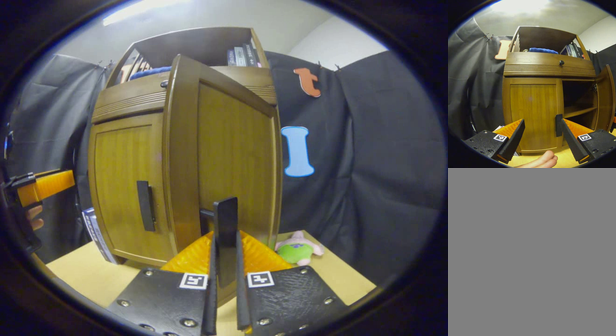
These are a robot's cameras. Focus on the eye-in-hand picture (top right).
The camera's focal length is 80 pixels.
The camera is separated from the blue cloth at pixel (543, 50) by 39 cm.
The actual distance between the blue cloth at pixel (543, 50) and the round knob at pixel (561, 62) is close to 14 cm.
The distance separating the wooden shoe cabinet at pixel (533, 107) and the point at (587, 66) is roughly 42 cm.
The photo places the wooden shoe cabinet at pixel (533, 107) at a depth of 29 cm.
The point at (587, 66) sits 36 cm from the camera.
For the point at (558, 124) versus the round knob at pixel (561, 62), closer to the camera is the point at (558, 124).
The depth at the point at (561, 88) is 32 cm.
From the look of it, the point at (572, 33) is 50 cm from the camera.
